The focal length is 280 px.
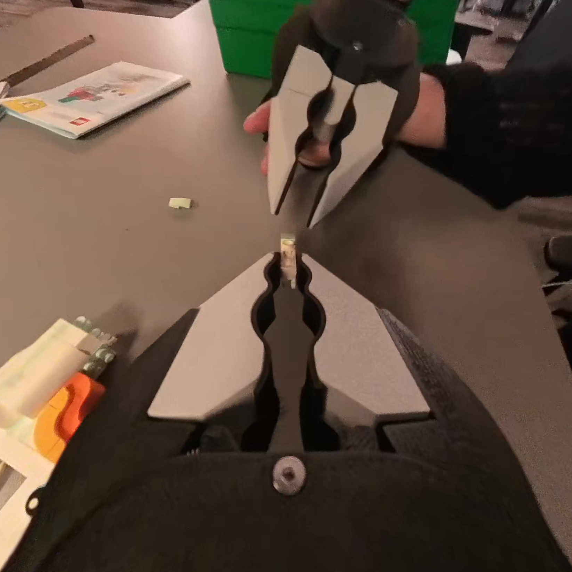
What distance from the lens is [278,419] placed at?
152mm

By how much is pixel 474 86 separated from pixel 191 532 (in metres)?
0.338

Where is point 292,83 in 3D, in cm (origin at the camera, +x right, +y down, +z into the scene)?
(0.4, -11.5, 15.8)

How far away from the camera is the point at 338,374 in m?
0.073

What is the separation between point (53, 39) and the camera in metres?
0.448

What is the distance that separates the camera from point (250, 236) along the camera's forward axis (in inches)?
8.86

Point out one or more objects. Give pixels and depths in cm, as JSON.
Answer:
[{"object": "grey tabletop", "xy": [102, 203], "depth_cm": 24.3}]

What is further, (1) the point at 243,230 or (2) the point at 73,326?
(1) the point at 243,230

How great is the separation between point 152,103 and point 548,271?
1.516 m

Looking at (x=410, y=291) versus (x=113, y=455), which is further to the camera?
(x=410, y=291)

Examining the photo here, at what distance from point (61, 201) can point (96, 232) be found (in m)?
0.054

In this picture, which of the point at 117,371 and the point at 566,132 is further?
the point at 566,132

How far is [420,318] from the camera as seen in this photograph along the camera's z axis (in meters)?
0.186

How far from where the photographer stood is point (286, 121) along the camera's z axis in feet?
0.500

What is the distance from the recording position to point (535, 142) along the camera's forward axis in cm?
23.6

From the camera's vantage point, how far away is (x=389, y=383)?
2.78 inches

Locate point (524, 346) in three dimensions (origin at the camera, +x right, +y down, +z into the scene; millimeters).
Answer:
(152, 39, 176)

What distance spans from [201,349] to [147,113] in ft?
1.181
